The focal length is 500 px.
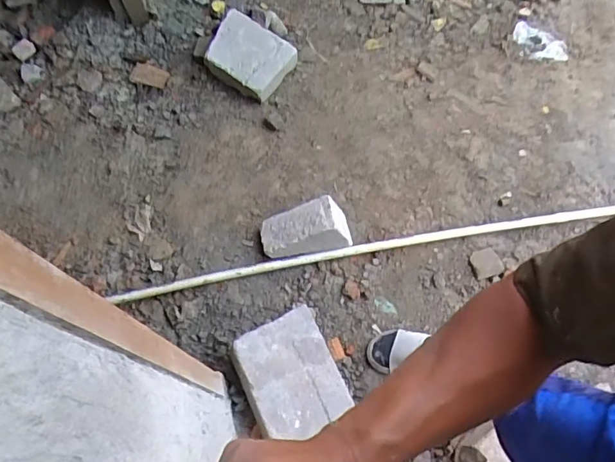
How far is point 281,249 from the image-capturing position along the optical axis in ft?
3.959

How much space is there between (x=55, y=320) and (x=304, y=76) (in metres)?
1.254

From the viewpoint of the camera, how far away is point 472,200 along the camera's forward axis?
1368 millimetres

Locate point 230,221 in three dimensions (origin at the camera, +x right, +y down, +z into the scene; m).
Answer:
(-0.201, -0.024, 1.292)

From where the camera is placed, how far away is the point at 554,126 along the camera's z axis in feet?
4.939

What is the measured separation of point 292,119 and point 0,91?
0.846m

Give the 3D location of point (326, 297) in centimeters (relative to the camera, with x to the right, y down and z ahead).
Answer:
(4.7, 16.3, 121.3)

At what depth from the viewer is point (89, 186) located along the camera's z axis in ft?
4.496

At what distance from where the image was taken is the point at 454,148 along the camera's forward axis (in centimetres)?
141.3

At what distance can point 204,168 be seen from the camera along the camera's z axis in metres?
1.372

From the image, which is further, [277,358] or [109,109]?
[109,109]

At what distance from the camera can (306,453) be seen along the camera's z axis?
296mm

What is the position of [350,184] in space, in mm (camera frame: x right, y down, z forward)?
(116, -126, 1337)

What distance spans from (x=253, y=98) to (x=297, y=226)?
47.2 cm

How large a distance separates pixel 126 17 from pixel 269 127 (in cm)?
59.6

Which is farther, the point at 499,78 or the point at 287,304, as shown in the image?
the point at 499,78

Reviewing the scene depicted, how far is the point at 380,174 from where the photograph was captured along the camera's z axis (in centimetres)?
135.9

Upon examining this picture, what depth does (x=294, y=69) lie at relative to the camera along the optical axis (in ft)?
4.929

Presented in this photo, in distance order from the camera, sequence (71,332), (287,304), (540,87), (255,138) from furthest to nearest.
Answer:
(540,87) > (255,138) > (287,304) > (71,332)

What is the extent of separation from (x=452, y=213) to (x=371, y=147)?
0.288 m

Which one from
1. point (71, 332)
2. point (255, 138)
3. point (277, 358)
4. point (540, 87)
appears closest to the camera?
point (71, 332)

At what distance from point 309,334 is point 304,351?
39 millimetres

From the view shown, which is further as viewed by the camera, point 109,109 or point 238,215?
point 109,109
